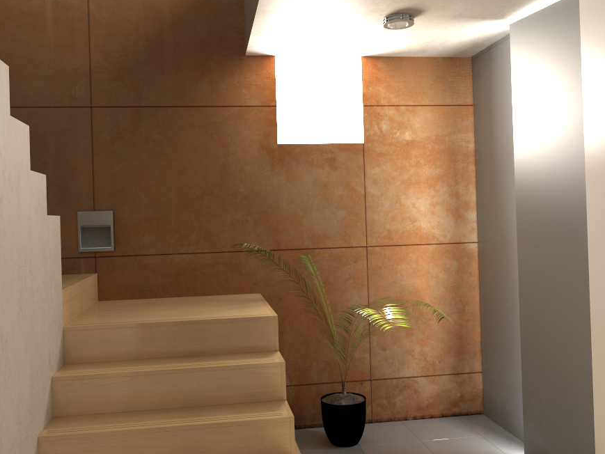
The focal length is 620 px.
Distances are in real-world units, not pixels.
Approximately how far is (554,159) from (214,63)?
221cm

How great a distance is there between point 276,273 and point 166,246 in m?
0.75

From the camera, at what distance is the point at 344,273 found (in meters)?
4.24

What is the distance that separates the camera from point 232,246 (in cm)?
412

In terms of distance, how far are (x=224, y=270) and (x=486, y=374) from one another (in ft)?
6.40

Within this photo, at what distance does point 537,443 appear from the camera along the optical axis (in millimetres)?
3470

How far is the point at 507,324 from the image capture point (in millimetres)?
4001

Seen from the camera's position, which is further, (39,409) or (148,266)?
(148,266)

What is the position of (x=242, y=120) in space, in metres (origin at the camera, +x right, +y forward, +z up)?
(-0.40, 4.12, 0.72)

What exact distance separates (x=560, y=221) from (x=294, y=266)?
1.72m

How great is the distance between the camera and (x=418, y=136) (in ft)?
14.2

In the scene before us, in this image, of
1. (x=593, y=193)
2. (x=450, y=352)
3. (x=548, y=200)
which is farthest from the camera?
(x=450, y=352)

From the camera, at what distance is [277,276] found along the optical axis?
4164 mm

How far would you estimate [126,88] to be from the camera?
400 centimetres

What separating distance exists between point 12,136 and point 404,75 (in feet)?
9.19

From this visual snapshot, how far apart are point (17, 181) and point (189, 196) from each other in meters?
1.78

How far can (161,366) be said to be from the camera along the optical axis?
2.89 meters

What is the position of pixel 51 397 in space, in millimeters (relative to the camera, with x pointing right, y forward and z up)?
(-1114, 2745, -756)

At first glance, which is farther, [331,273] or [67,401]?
[331,273]

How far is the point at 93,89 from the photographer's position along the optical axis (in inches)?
156

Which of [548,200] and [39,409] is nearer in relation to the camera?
[39,409]

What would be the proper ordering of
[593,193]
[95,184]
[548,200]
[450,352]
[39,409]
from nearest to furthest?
[39,409]
[593,193]
[548,200]
[95,184]
[450,352]

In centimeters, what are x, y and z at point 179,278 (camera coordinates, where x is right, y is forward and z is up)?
(-81, 406, -34)
